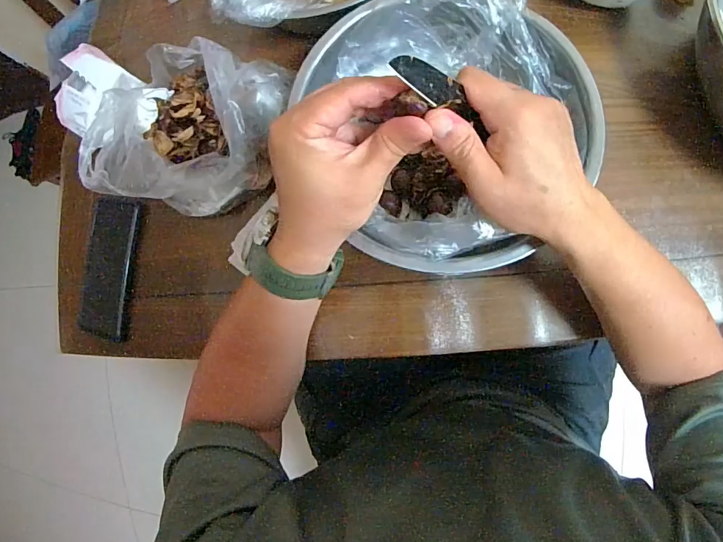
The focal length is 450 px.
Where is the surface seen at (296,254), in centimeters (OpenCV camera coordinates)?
(-4.4, -1.1, 30.0)

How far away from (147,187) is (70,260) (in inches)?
9.70

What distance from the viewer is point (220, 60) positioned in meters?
0.369

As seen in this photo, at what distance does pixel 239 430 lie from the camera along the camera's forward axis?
14.33 inches

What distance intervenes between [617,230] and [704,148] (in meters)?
0.248

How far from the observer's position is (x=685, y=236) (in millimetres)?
373

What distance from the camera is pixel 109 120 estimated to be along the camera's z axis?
0.363 m

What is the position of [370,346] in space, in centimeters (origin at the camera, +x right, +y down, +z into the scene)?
(0.8, 7.2, 42.7)

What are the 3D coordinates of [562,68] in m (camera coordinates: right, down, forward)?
(0.177, -0.182, 0.346)

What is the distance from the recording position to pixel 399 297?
41.7 centimetres

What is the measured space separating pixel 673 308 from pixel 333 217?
259 millimetres

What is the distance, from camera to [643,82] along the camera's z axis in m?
0.397

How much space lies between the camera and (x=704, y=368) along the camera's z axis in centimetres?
28.6

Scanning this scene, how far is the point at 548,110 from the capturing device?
0.773ft

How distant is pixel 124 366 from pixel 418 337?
4.576 feet

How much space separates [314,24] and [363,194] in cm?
29.4

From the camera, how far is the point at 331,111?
0.809 ft
